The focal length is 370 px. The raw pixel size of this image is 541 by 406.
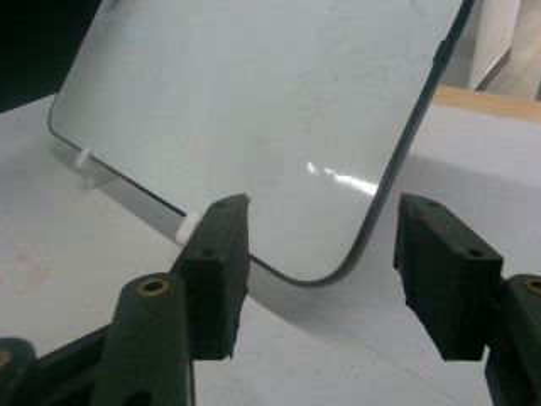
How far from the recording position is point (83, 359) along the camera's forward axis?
64 mm

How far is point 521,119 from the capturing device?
1.260 ft

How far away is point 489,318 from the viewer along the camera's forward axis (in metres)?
0.069

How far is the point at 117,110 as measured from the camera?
1.138 feet

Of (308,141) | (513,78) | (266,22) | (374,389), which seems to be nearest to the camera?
(374,389)

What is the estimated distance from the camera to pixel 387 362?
0.624ft

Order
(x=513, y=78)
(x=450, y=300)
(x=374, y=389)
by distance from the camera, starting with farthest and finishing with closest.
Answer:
(x=513, y=78)
(x=374, y=389)
(x=450, y=300)

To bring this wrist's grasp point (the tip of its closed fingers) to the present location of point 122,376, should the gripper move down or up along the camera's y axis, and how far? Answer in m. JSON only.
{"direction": "down", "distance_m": 0.017}

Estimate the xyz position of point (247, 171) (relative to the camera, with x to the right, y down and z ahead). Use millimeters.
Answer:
(-14, -20, 241)

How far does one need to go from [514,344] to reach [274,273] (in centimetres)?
16.0

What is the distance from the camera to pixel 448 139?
13.60 inches

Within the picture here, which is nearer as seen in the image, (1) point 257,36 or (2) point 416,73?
(2) point 416,73

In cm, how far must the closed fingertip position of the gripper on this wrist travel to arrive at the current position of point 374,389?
11.8

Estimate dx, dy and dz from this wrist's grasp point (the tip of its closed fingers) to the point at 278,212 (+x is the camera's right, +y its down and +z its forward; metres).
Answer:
(-0.010, -0.001, 0.109)

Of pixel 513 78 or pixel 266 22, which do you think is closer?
pixel 266 22

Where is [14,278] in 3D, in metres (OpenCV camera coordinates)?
(-0.192, 0.056, 0.285)

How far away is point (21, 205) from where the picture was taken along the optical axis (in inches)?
14.25

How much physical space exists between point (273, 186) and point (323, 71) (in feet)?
0.255

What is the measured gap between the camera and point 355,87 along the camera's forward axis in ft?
0.689

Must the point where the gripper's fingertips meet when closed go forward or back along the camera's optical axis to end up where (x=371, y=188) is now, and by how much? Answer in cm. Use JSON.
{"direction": "forward", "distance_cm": 7.9}

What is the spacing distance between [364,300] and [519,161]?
201mm

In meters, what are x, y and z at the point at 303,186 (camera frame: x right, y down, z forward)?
(0.020, -0.009, 0.215)

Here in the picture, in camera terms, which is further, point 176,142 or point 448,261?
point 176,142

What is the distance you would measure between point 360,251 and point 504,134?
0.246m

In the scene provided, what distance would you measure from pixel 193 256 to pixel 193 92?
242 mm

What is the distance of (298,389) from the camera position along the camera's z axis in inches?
7.39

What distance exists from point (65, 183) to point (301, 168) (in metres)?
0.280
